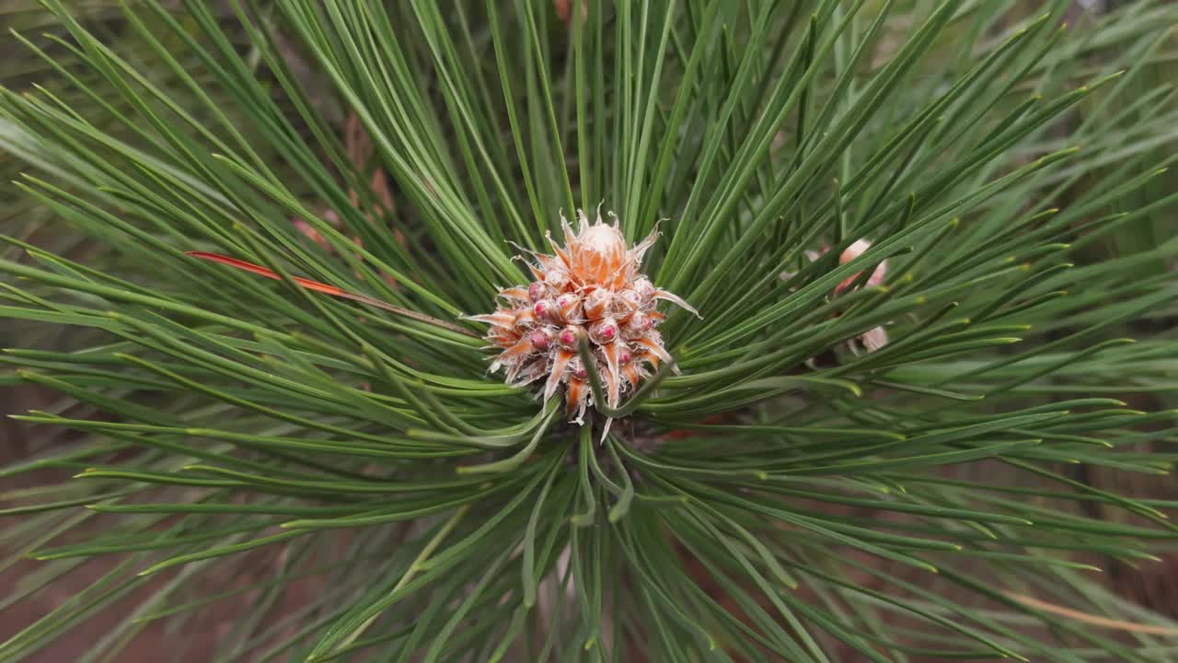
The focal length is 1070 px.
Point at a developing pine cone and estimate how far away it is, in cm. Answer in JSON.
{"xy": [582, 311], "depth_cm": 16.0}
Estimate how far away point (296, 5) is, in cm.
15.7
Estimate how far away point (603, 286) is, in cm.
16.1
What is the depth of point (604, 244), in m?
0.159
